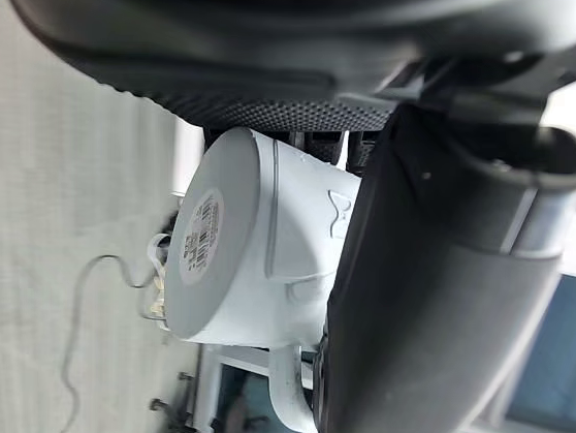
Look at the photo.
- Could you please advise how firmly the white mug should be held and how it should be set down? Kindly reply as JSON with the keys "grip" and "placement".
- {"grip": "firm enough to prevent slipping, without squeezing hard", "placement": "turn it upright and lower it gently onto its base"}
- What's the distance to the spot at <2, 327> from the camera position? Roughly is fine. Don't use digits.
- Eight hundred sixty-four millimetres
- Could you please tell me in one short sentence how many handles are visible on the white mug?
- One handle is visible on the white mug.
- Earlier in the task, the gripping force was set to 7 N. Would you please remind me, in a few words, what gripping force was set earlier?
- It was 7 N.
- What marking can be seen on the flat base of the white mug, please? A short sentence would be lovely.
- There is a pale label printed with a barcode on the base.
